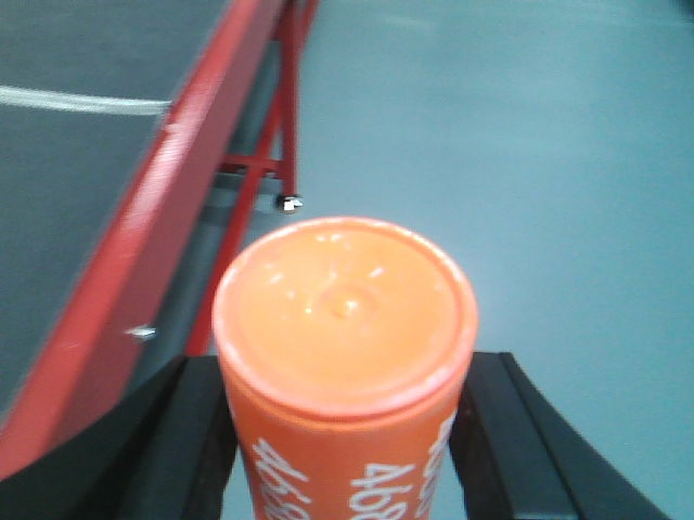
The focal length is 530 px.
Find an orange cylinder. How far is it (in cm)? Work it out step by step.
Position in the image: (345, 304)
Endpoints: (220, 368), (468, 368)
Size in pixels = 468 - 220 = 248 px
Physical size ~ 4.4 cm
Distance = focal length * physical size / size in pixels = 530 * 4.4 / 248 = 9.4 cm
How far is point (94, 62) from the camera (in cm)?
70.7
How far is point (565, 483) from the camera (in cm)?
8.0
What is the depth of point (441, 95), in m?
1.951
